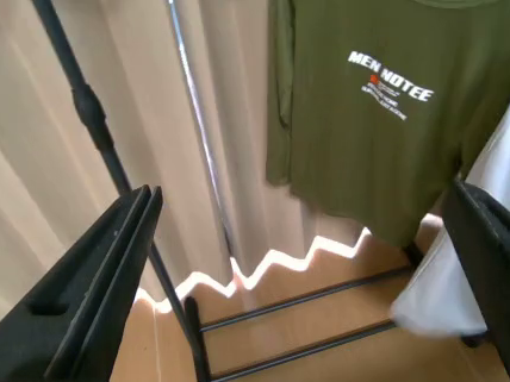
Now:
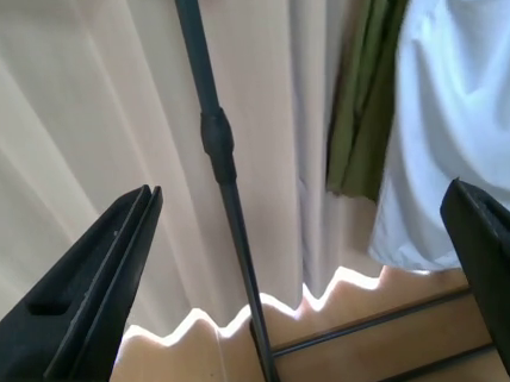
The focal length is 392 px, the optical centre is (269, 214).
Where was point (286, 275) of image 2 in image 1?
[214, 255]
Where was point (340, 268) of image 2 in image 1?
[271, 250]
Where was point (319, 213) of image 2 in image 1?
[235, 195]
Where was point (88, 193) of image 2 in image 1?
[14, 170]
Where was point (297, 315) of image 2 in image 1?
[228, 293]
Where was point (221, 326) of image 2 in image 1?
[158, 304]
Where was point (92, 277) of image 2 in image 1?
on the gripper
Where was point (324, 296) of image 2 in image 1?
[254, 276]
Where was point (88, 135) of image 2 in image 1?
[9, 116]
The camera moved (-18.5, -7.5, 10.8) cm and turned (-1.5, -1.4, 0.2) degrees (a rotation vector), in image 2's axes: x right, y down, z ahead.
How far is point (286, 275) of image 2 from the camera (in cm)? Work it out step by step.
Match in image 1: (214, 255)
Lens distortion: small
With the camera's turn undone = (214, 255) rotated by (1.5, 1.4, -0.2) degrees = (224, 245)
Shift in x = 224 − 286 = -62 px
Pixels from centre = 224 − 269 = -45 px
Depth = (focal length × move right − pixels from centre × move ahead) / shift = (392 × (-18.5) − (-45) × 10.8) / (-62) = (-7252 − (-486)) / (-62) = -6766 / (-62) = 109.1 cm
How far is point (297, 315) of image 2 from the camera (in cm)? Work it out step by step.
Match in image 1: (228, 293)
Lens distortion: small
With the camera's turn undone = (228, 293) rotated by (1.5, 1.4, -0.2) degrees = (238, 282)
Shift in x = 238 − 297 = -59 px
Pixels from centre = 238 − 269 = -31 px
Depth = (focal length × move right − pixels from centre × move ahead) / shift = (392 × (-18.5) − (-31) × 10.8) / (-59) = (-7252 − (-334.8)) / (-59) = -6917.2 / (-59) = 117.2 cm
